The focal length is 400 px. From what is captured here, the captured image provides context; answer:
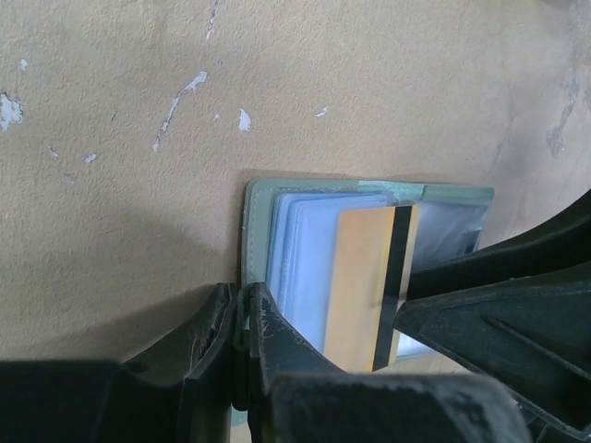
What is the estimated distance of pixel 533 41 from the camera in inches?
9.98

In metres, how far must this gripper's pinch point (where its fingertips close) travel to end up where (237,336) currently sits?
0.043

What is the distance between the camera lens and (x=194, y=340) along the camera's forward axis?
3.40 inches

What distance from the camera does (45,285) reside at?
0.361ft

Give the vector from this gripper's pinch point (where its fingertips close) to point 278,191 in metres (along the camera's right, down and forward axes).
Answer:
(0.013, -0.038, 0.003)

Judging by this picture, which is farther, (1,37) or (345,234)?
(345,234)

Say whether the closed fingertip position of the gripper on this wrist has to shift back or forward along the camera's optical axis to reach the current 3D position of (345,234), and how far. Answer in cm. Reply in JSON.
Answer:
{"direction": "forward", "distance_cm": 2.1}

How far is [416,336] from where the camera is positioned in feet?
0.588

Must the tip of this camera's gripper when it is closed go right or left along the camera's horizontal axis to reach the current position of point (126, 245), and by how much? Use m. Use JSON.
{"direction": "left", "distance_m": 0.034}

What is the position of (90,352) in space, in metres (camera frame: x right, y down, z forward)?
(-0.066, 0.042, 0.123)

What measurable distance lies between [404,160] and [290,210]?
0.262 feet

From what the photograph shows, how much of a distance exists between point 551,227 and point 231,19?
17.3 cm

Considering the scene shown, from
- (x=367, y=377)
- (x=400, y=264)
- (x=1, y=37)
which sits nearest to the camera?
(x=367, y=377)

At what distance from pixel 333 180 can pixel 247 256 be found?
2.05 inches

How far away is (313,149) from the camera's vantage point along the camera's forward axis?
0.163 m

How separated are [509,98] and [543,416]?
178 millimetres

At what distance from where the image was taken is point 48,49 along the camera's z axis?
0.098 metres

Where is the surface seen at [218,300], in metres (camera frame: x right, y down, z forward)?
(-0.023, 0.023, 0.116)

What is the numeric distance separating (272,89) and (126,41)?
0.053 meters

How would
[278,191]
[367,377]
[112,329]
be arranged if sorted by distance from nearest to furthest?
[367,377]
[112,329]
[278,191]

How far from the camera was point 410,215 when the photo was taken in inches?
7.53

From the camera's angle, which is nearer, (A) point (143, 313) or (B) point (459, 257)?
(A) point (143, 313)

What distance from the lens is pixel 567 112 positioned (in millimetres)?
308

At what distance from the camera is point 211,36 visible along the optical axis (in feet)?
0.412

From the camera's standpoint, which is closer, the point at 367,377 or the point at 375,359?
the point at 367,377

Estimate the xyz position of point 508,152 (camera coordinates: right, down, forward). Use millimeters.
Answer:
(137, -44, 266)
